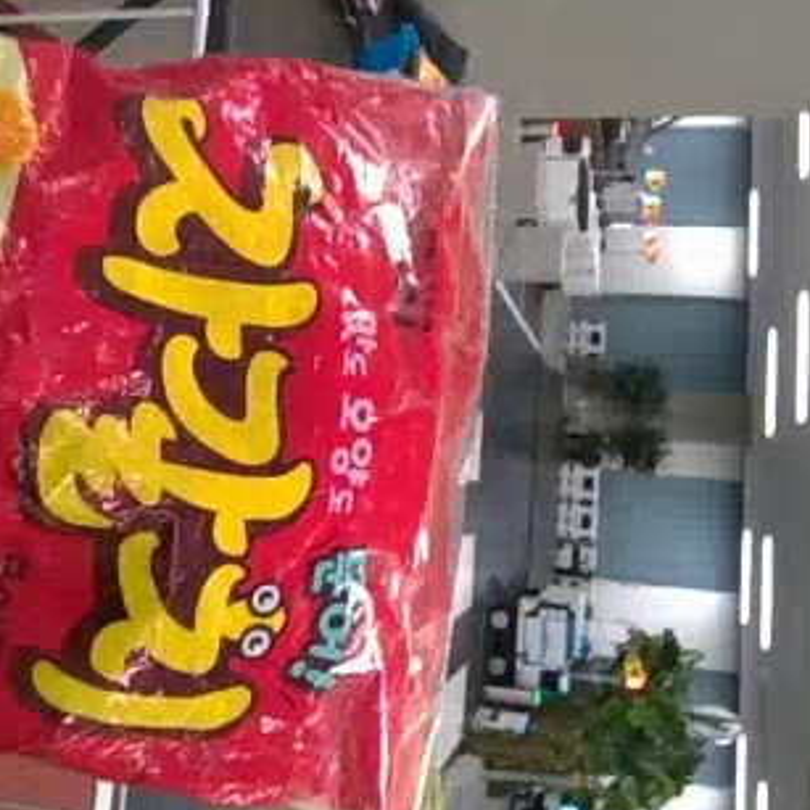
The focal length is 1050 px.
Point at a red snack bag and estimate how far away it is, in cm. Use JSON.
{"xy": [225, 331], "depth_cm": 20.2}
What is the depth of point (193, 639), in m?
0.198
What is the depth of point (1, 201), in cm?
18.6
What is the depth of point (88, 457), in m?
0.189
